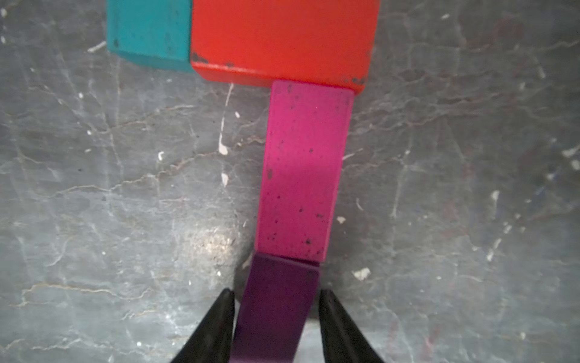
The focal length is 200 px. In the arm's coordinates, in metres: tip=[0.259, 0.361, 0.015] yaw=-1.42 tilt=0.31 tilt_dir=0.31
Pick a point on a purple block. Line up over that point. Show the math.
Purple block: at (275, 302)
Going straight down, the gripper lands at: (280, 297)
Gap right in the picture ~ -0.001 m
Gap up in the picture ~ 0.005 m (measured parallel to the ground, though from here the point appears below the landing spot)
Picture right, in the arm's axes = (cos(yaw), sin(yaw)) = (cos(-1.42), sin(-1.42)) = (0.150, -0.989)
Picture up, in the arm's axes = (-sin(yaw), cos(yaw)) = (0.989, 0.150)
Move = gap right * picture right + gap up * picture up = -0.001 * (0.150, -0.989) + 0.005 * (0.989, 0.150) = (0.005, 0.002) m
Target = tip + move = (0.259, 0.361) + (0.005, 0.002) = (0.264, 0.363) m
Distance to move = sqrt(0.005**2 + 0.002**2) = 0.005 m
Lined up before moving (within 0.02 m)? 0.005 < 0.02, so yes
